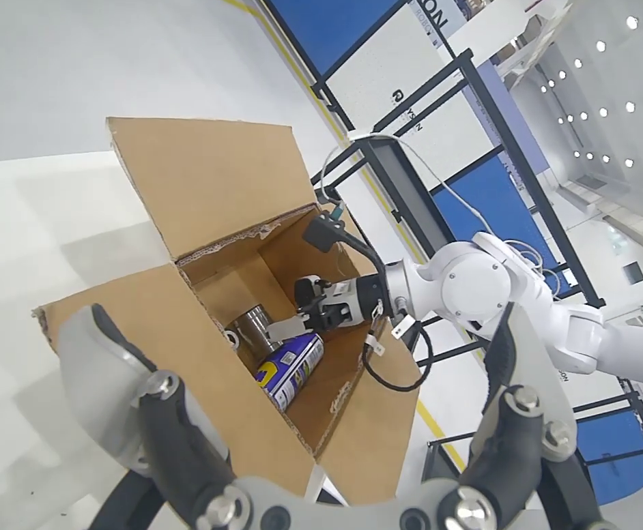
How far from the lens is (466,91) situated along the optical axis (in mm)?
2666

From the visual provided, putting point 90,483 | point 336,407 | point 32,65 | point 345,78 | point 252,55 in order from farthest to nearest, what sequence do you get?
point 345,78
point 252,55
point 32,65
point 336,407
point 90,483

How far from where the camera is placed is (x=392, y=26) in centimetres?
272.6

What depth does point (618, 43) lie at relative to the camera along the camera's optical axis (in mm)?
3953

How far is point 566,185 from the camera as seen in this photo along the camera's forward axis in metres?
5.228

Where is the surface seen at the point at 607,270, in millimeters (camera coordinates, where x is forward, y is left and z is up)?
(4526, -4333, -57)

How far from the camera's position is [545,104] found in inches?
200.31

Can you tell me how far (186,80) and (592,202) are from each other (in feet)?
19.676

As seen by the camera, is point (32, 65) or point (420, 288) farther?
point (32, 65)

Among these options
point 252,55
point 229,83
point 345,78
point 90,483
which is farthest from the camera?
point 345,78

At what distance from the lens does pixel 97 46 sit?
146.8cm

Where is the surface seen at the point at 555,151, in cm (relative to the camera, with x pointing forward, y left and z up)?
(525.8, -392.6, 192.7)

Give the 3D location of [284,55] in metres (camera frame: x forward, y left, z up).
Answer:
(3.053, 0.324, 1.869)

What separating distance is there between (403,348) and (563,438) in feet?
1.608

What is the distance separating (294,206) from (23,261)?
312 millimetres

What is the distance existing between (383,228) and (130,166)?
2794 mm

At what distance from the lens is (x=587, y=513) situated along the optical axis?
6.1cm

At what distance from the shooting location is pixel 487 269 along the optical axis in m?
0.331

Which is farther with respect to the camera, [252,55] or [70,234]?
[252,55]

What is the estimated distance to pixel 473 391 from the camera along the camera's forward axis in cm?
268.7

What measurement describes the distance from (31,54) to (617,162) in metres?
6.977

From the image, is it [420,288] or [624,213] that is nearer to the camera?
[420,288]

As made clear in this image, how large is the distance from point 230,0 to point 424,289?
10.820 feet
